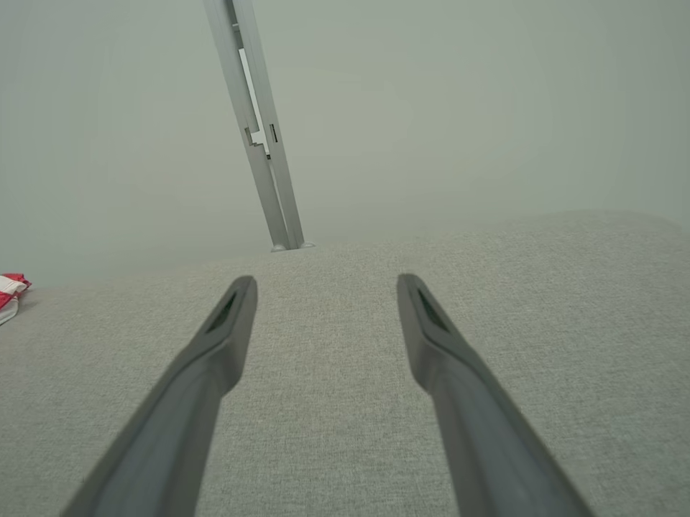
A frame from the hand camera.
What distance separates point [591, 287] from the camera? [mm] around 327 mm
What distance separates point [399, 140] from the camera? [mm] around 701 mm
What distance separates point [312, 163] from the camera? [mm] around 722 mm
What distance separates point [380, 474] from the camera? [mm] around 205 mm
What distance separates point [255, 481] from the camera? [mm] around 207 mm
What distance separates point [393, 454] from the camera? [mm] around 213 mm
